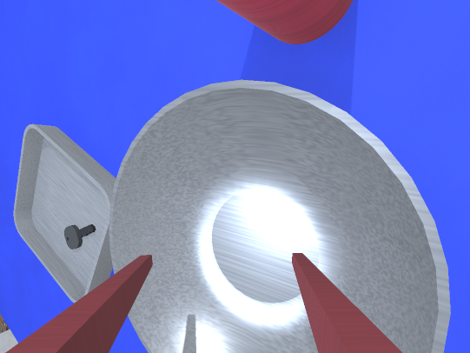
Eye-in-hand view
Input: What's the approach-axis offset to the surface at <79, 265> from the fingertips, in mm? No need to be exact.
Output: 126
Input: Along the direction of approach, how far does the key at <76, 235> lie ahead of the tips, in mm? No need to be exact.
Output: 123
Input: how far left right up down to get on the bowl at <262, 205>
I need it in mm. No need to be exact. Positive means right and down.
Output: [+21, -14]
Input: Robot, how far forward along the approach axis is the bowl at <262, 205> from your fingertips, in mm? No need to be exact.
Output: 38
